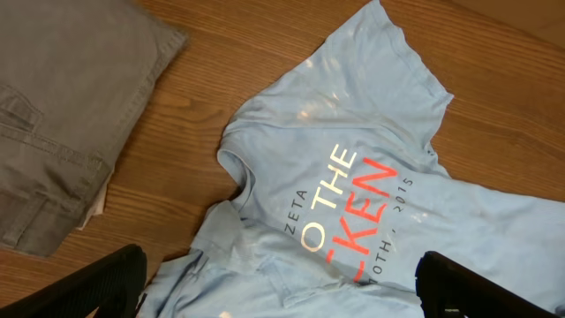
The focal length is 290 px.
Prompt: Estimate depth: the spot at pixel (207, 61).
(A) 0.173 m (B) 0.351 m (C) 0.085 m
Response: (B) 0.351 m

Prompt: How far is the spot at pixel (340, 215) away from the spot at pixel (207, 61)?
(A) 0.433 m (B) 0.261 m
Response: (B) 0.261 m

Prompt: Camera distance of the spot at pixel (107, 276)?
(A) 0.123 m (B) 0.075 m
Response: (B) 0.075 m

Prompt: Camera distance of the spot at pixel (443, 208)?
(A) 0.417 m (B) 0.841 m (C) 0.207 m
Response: (A) 0.417 m

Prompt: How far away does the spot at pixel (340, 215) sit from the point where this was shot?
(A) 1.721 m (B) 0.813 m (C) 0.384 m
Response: (C) 0.384 m

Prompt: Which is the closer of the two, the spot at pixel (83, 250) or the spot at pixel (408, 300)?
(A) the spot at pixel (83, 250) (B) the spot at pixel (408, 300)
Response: (A) the spot at pixel (83, 250)

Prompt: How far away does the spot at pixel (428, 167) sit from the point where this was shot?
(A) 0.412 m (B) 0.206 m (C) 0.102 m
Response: (A) 0.412 m

